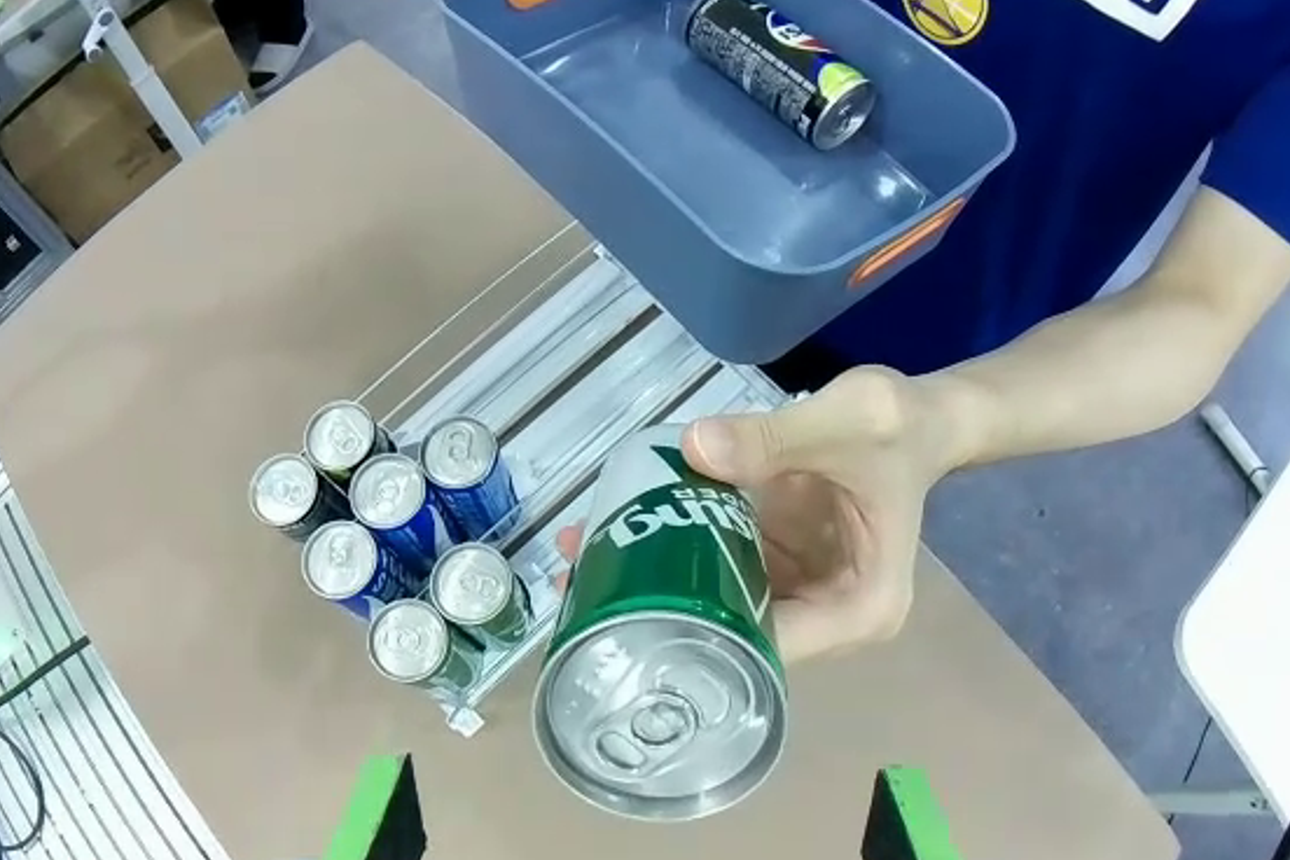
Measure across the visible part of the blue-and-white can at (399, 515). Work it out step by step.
True size ~ 4.7 cm
Endpoints: (377, 538), (428, 487)
Size in the image = sqrt((428 - 377)**2 + (538 - 487)**2) = 72 px
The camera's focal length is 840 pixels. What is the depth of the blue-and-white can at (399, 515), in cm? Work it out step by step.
Distance = focal length * true size / size in the image = 840 * 4.7 / 72 = 54.8 cm
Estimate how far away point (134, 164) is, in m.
1.615
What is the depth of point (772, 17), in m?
0.419
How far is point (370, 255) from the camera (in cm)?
73.9
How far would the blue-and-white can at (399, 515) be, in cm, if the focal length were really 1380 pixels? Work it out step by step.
Distance = focal length * true size / size in the image = 1380 * 4.7 / 72 = 90.1 cm
